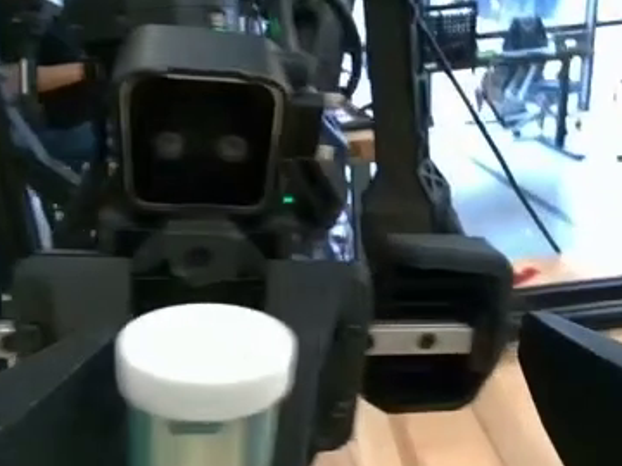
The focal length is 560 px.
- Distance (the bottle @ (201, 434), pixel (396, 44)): 0.412 m
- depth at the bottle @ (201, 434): 0.075 m
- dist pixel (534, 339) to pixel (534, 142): 4.893 m
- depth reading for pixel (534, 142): 4.606 m
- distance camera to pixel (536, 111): 4.618 m
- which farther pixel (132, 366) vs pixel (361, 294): pixel (361, 294)
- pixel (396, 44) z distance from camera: 0.440 m
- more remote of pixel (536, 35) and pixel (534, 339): pixel (536, 35)
